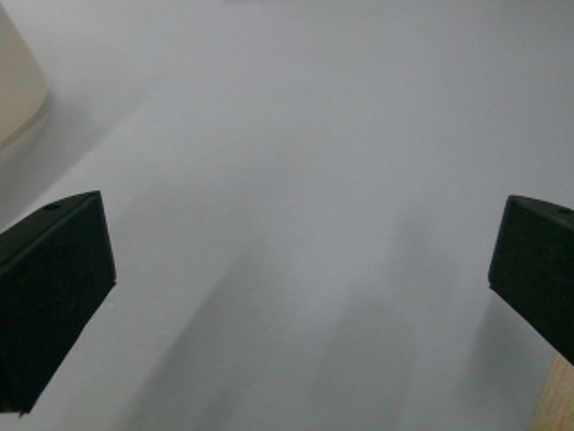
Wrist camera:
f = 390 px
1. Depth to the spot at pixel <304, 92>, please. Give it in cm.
17.6
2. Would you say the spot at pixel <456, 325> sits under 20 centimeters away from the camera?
yep
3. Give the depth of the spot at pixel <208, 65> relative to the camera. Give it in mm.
191
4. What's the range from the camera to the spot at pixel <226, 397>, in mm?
112
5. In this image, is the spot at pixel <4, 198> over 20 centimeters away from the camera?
nope
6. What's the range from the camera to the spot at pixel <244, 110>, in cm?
17.3
